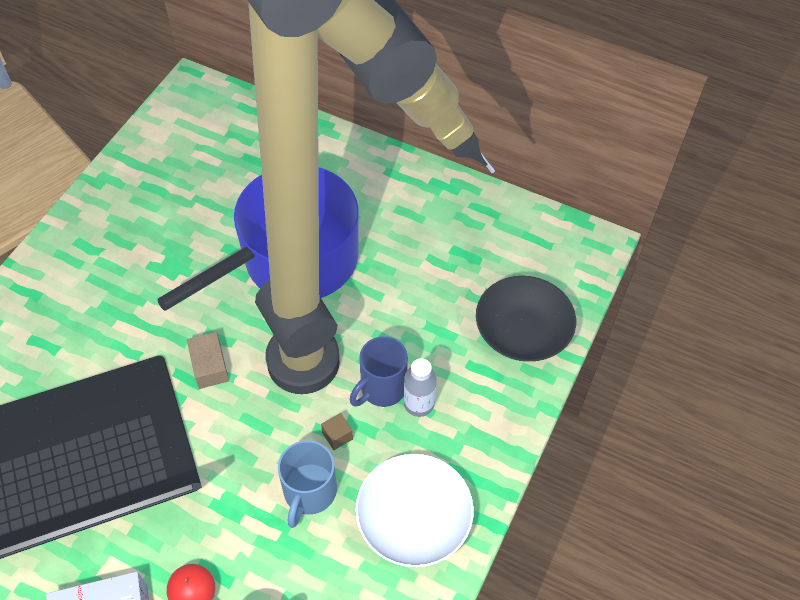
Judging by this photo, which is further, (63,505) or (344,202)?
(344,202)

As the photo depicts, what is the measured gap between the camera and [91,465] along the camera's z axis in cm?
143.2

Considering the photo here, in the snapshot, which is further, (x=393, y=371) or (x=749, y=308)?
(x=749, y=308)

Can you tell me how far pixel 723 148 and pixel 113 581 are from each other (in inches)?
82.96

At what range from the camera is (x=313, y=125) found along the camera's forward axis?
1.073 m

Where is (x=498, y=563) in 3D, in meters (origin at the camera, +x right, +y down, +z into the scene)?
(0.214, 0.571, 2.104)

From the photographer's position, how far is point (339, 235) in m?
1.672

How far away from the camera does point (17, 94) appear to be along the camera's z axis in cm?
220.4

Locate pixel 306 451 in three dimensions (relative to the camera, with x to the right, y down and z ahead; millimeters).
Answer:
(-135, 219, 1404)

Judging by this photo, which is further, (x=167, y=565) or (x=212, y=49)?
(x=212, y=49)

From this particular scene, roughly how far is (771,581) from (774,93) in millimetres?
1471

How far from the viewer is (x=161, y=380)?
1.510 m

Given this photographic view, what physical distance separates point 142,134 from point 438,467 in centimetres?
85.3

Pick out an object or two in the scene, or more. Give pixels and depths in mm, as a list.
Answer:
- mug [381, 363]: 1527 mm
- box [207, 360]: 1498 mm

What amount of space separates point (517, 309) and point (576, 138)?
29.4cm

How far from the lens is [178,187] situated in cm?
173.0

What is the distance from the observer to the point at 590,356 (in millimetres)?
2065

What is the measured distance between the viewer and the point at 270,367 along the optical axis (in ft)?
4.917
